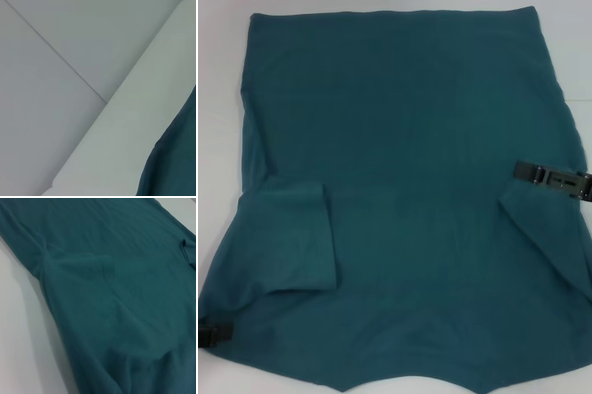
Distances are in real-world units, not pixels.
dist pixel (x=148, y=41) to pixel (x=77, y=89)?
It's about 9.1 inches.
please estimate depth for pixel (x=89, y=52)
42.2 inches.
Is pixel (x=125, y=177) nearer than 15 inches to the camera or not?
No.
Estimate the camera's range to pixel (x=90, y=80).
Somewhere near 41.8 inches.
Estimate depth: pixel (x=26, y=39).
That's 39.3 inches.
